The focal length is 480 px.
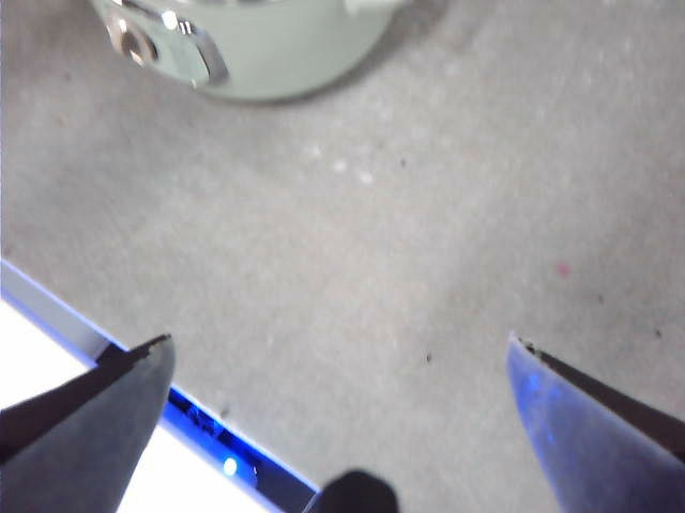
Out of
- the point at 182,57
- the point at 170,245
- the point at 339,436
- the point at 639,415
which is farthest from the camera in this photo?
the point at 170,245

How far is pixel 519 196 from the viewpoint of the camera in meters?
0.413

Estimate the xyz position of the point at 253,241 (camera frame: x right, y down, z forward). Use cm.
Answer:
(-8.1, -1.2, 40.0)

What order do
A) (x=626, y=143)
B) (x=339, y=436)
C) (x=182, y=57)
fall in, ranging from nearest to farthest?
(x=182, y=57), (x=339, y=436), (x=626, y=143)

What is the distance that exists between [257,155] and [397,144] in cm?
12.2

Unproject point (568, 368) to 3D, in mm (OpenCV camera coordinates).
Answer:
(43, 22, 95)

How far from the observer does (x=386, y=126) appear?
1.390 feet

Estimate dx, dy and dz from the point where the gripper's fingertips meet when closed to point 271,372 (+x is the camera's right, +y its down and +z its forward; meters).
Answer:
(-0.062, 0.067, 0.245)

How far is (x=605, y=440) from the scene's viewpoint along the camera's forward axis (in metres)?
0.079

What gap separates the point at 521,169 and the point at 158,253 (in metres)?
0.313

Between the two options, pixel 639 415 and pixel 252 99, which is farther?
pixel 252 99

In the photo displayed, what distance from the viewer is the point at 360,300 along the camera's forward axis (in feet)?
1.287

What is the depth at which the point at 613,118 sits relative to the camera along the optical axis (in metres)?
0.428

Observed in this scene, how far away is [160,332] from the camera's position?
15.04 inches

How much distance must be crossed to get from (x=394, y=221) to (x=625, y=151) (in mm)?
212

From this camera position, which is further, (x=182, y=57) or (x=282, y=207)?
(x=282, y=207)

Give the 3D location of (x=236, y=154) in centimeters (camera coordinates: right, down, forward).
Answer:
(-9.9, -8.7, 41.5)

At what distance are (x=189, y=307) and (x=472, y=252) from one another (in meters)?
0.235

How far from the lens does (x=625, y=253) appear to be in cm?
40.4

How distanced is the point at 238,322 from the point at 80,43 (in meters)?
0.289

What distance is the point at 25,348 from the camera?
38.0 centimetres

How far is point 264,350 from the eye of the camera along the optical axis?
38.2 centimetres

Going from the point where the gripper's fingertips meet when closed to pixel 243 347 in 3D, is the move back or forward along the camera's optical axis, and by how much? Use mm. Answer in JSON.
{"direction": "forward", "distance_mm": 248}

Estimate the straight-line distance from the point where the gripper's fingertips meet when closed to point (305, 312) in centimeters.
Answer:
25.9

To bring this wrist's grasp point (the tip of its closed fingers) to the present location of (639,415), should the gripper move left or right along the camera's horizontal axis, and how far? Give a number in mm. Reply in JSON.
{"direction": "right", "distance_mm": 46}

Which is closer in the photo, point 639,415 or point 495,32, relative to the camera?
point 639,415

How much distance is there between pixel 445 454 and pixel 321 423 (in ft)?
1.082
